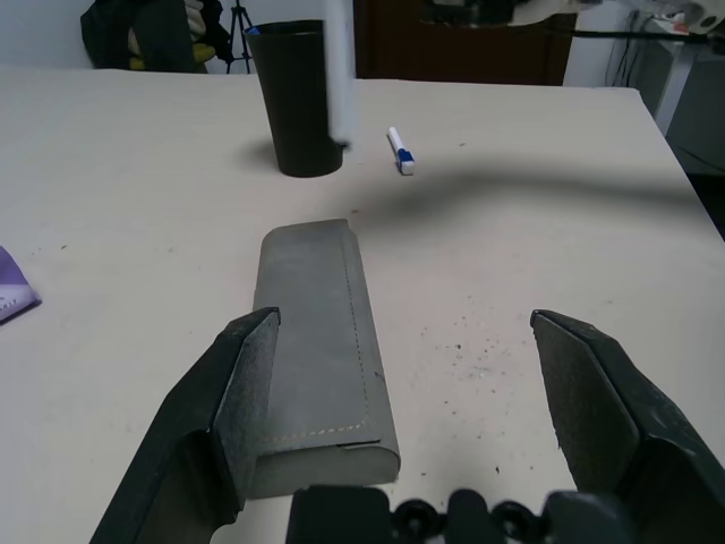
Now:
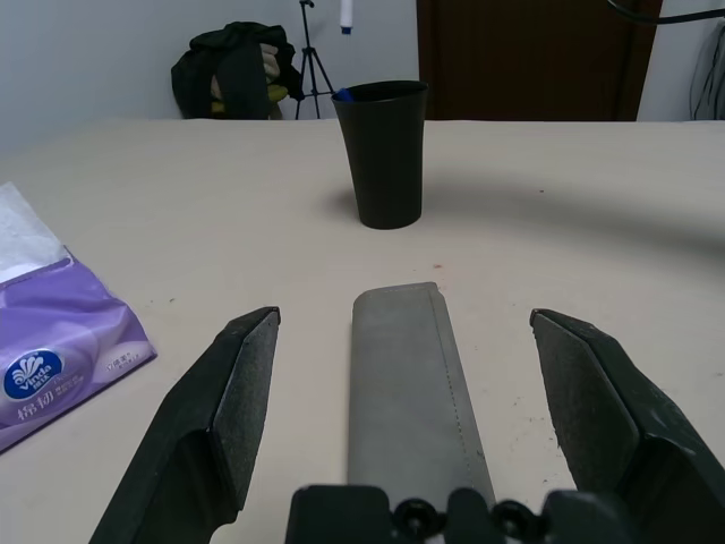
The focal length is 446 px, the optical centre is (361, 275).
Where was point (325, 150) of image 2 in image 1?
[247, 102]
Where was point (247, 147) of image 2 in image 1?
[163, 99]
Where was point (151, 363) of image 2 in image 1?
[33, 310]
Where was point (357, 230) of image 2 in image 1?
[275, 179]
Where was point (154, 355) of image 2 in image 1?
[38, 301]
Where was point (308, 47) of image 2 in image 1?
[238, 6]
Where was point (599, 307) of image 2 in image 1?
[509, 246]
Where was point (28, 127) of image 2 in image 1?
out of view
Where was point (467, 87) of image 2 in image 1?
[402, 58]
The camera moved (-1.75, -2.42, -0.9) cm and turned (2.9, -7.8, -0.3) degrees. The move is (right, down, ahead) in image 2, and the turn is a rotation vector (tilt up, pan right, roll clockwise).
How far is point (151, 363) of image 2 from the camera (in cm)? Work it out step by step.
In image 1: (33, 310)
Lens distortion: small
With the camera's turn undone = (33, 310) rotated by (-2.9, 7.8, 0.3) degrees = (117, 328)
Parallax in y = 328 - 363 = -35 px
Pixels from centre = 328 - 275 = 53 px
Depth = (focal length · move down - pixels from centre · move ahead) / parallax = (446 · (-2.42) - 53 · (-0.9)) / (-35) = (-1079.32 - (-47.7)) / (-35) = -1031.62 / (-35) = 29.5 cm
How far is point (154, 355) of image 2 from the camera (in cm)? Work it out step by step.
In image 1: (38, 301)
Lens distortion: small
With the camera's turn undone = (38, 301) rotated by (-2.9, 7.8, 0.3) degrees = (122, 319)
Parallax in y = 319 - 355 = -36 px
Pixels from centre = 319 - 275 = 44 px
Depth = (focal length · move down - pixels from centre · move ahead) / parallax = (446 · (-2.42) - 44 · (-0.9)) / (-36) = (-1079.32 - (-39.6)) / (-36) = -1039.72 / (-36) = 28.9 cm
